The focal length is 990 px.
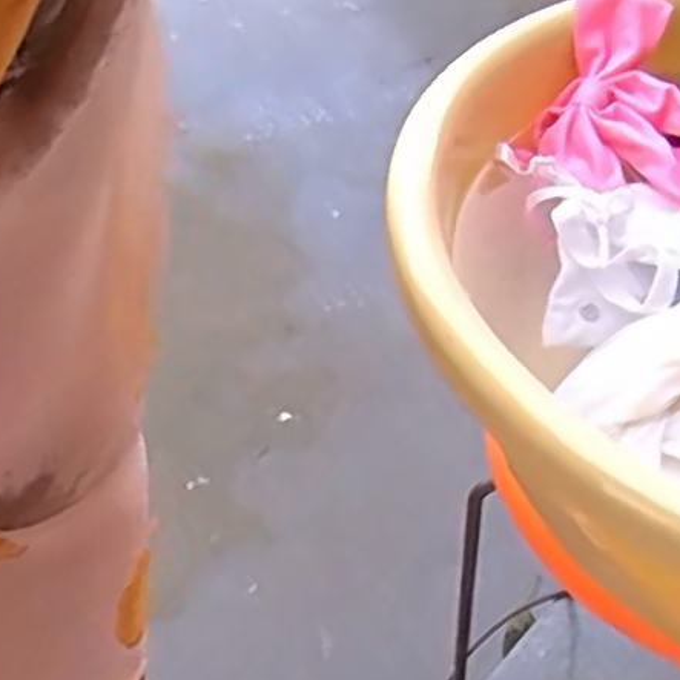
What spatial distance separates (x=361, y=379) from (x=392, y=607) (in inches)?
14.47

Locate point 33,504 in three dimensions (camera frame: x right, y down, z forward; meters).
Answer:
(-0.106, 0.057, 0.368)

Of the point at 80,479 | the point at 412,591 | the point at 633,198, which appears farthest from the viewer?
the point at 412,591

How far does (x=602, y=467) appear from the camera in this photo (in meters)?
0.262

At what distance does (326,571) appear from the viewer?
1.409 meters

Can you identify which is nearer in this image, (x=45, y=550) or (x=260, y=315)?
(x=45, y=550)

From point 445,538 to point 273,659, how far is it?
0.937 feet

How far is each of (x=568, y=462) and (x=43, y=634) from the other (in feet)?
0.715

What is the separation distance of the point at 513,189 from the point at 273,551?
110.2 centimetres

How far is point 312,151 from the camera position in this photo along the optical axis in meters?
2.069

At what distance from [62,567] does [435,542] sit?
3.336 ft

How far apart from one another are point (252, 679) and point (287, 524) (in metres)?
0.213

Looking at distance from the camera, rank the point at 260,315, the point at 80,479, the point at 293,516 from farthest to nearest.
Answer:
the point at 260,315 > the point at 293,516 > the point at 80,479

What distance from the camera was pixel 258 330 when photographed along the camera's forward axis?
1671 mm

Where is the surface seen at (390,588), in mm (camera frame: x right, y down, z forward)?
(71, 335, 1354)

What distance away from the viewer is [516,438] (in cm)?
27.7

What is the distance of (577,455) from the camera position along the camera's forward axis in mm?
264

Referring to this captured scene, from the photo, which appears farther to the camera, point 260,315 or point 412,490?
point 260,315

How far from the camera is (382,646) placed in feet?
4.349

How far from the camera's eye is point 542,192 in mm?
420

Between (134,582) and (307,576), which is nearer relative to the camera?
(134,582)

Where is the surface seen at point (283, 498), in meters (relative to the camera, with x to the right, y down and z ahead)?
(-0.079, 0.232, 1.493)

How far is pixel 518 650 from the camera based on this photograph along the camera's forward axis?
839mm
